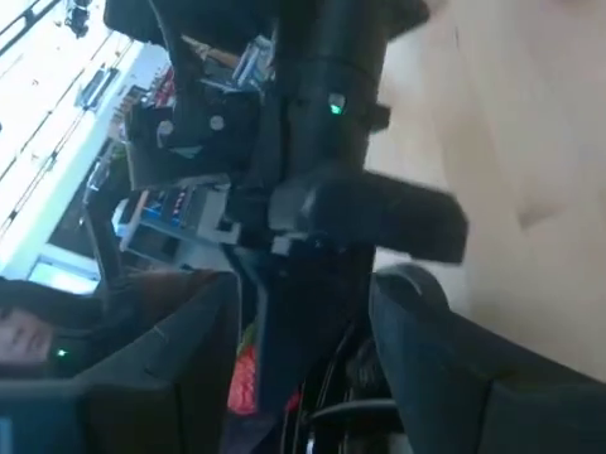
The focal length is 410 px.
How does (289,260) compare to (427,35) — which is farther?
(427,35)

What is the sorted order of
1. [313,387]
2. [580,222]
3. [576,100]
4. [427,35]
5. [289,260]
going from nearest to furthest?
1. [289,260]
2. [580,222]
3. [576,100]
4. [313,387]
5. [427,35]

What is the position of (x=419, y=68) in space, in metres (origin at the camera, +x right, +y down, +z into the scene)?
(0.127, -0.174, 0.458)

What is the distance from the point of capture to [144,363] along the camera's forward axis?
5.9 cm

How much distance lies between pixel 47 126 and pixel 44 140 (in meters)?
0.121

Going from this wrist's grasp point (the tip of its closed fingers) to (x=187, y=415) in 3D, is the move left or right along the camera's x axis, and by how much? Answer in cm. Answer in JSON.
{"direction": "left", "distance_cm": 1.9}

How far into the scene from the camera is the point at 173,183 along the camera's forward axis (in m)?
0.157

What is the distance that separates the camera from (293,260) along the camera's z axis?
154 mm

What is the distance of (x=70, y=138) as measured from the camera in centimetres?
328.1

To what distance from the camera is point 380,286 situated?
0.360ft

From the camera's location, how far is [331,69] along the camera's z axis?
0.164 m

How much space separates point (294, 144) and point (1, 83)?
3809mm

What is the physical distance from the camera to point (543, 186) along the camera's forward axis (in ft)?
0.852

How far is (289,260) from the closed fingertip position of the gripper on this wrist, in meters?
0.045

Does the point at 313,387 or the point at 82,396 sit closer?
the point at 82,396

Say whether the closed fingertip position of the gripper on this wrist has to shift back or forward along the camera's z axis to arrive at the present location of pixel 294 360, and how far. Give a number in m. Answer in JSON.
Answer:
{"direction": "forward", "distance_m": 0.054}

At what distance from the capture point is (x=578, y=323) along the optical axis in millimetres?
211

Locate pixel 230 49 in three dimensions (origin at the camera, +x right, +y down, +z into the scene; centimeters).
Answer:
(-3.1, -7.5, 17.0)

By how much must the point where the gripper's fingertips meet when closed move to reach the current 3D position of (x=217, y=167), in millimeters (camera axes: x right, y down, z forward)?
(-36, -41, 49)

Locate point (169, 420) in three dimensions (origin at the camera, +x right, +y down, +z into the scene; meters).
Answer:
(-0.017, 0.025, 0.052)

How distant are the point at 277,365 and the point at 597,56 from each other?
0.267m

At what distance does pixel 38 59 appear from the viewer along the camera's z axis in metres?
3.169

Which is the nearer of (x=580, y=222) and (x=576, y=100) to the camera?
(x=580, y=222)

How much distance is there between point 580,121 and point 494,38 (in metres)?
0.145

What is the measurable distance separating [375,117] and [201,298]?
0.402 ft

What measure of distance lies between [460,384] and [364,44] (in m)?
0.141

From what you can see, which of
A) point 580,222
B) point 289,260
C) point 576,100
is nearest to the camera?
point 289,260
